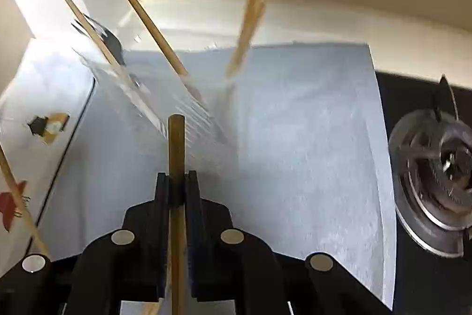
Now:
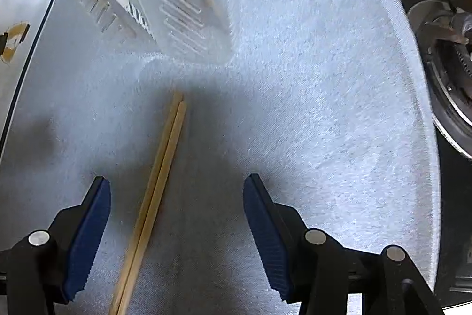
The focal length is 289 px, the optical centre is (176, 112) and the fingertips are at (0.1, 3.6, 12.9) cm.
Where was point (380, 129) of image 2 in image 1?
[348, 236]
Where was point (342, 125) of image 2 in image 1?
[319, 231]
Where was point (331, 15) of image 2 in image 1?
[323, 138]
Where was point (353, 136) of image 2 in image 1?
[326, 240]
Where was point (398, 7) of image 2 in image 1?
[381, 131]
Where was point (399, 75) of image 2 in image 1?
[370, 194]
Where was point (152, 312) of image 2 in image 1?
out of view
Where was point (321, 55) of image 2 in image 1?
[309, 174]
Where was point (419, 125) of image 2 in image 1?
[379, 235]
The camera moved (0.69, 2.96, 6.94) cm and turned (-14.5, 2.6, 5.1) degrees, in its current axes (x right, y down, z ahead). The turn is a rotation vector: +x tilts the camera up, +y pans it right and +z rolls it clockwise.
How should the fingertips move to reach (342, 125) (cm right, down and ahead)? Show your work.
Same point in image 1: (319, 231)
Lens distortion: too large to triangulate
Depth by eye: about 19.5 cm
Right of the camera: about 12.8 cm
Down from the camera: about 0.9 cm
Offset = (right, down, depth) - fingertips = (12.8, 0.9, 19.5) - (0.1, 3.6, 12.9) = (12.7, -2.7, 6.6) cm
Is that point where the fingertips would close? no
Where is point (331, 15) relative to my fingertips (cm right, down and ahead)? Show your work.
Same point in image 1: (323, 138)
Lens distortion: too large to triangulate
Depth by eye: about 23.0 cm
Right of the camera: about 14.5 cm
Down from the camera: about -9.1 cm
Offset = (right, down, depth) - fingertips = (14.5, -9.1, 23.0) - (0.1, 3.6, 12.9) = (14.4, -12.7, 10.1) cm
Is that point where the fingertips would close? no
